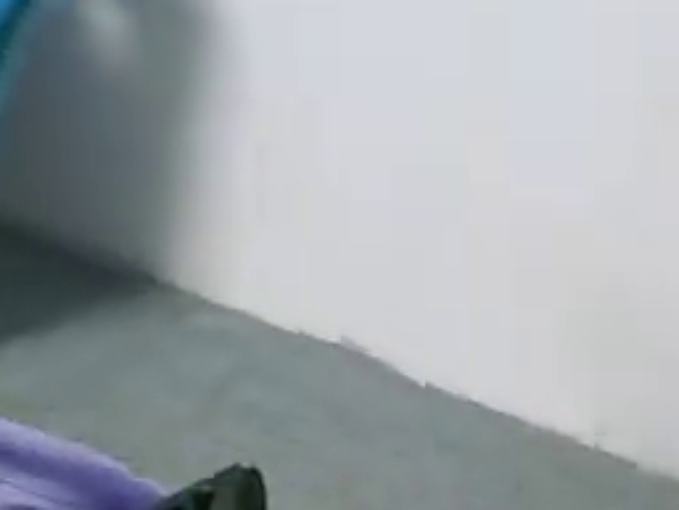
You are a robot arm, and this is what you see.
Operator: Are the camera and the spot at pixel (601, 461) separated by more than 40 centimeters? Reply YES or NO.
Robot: YES
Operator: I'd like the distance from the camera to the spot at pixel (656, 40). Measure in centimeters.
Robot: Depth: 42.9 centimeters.
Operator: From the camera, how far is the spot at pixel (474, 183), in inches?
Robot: About 19.3 inches from the camera.
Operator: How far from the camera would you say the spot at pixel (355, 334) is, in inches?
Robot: Somewhere near 21.6 inches.
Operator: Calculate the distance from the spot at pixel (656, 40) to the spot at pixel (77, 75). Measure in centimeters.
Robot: Best guess: 29.5 centimeters.
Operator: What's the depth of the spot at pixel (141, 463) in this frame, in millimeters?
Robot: Its depth is about 471 millimeters.
